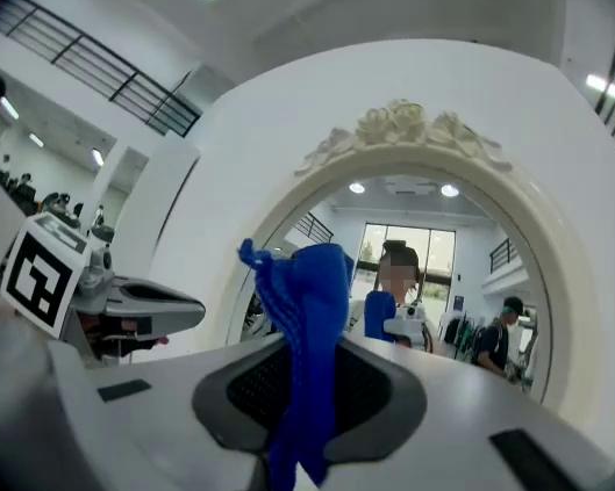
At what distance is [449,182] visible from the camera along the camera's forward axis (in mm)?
190

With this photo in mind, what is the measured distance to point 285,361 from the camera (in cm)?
8.2

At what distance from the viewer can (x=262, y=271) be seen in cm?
10.4

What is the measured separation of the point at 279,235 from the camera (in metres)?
0.326

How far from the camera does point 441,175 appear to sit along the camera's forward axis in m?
0.194

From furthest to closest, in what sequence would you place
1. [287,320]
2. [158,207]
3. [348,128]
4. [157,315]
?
[158,207] → [348,128] → [157,315] → [287,320]

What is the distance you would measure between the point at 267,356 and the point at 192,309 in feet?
0.438

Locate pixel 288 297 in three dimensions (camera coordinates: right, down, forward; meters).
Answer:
(-0.010, 0.029, 0.095)

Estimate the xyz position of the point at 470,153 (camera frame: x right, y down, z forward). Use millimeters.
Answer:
(186, -106, 142)

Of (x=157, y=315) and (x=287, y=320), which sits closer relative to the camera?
(x=287, y=320)

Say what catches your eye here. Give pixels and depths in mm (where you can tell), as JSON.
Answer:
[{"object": "blue cloth", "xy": [308, 347], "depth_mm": 78}, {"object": "mirror", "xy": [433, 276]}]

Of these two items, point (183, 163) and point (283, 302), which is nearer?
point (283, 302)

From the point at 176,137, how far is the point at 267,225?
3.589 ft

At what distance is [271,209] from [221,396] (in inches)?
10.77

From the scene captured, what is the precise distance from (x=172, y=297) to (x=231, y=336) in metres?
0.174

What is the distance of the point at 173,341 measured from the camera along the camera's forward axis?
367mm

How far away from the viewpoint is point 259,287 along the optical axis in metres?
0.102

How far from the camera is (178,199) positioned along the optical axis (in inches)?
34.62
